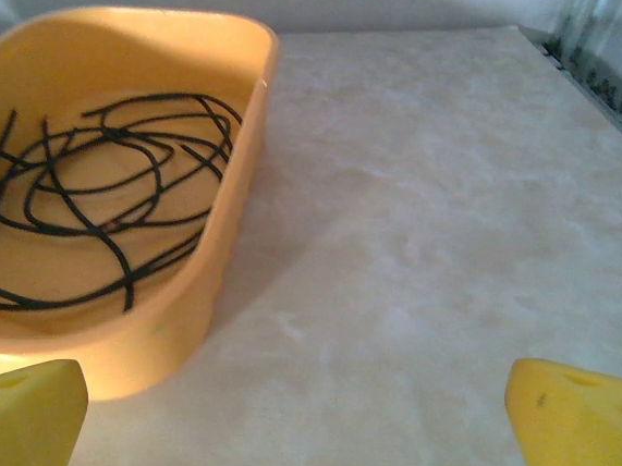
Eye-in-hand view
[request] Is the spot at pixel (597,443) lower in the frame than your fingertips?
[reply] yes
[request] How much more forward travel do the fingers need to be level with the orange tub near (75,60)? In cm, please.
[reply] 24.5 centimeters
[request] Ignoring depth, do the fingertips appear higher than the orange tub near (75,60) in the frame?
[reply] no
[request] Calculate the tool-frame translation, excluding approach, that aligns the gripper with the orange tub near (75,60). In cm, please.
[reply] 15.2 centimeters left, then 4.4 centimeters up
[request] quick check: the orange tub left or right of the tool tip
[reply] left
